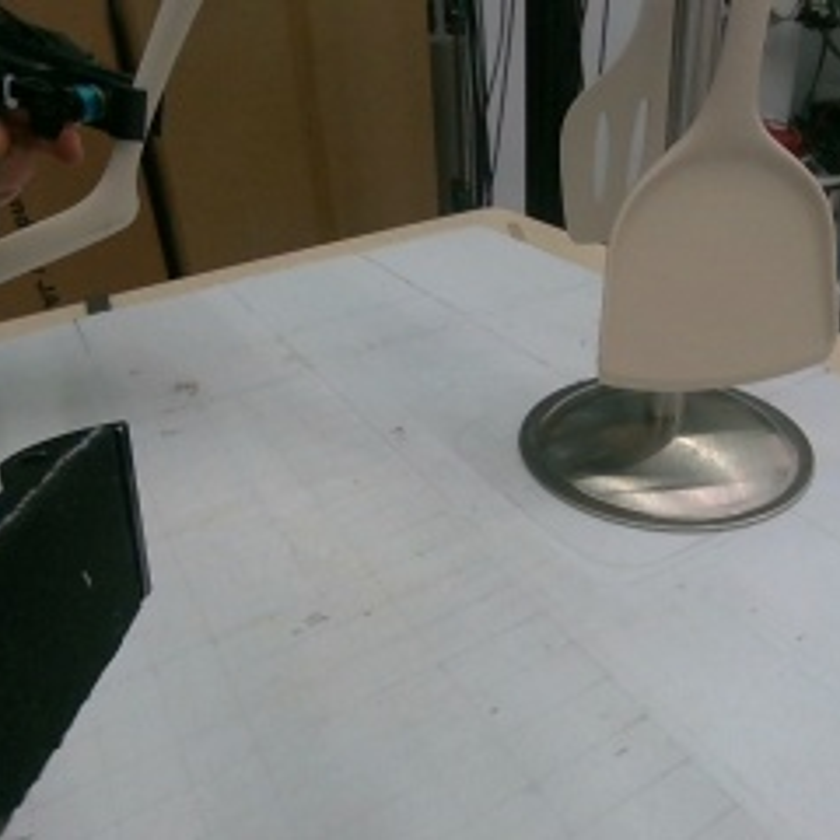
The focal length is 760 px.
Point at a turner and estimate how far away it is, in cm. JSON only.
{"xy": [99, 215], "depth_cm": 37.0}
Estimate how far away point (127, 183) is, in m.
0.367
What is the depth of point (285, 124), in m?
1.886
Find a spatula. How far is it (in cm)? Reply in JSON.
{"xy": [719, 271], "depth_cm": 30.2}
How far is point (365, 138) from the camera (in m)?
2.004
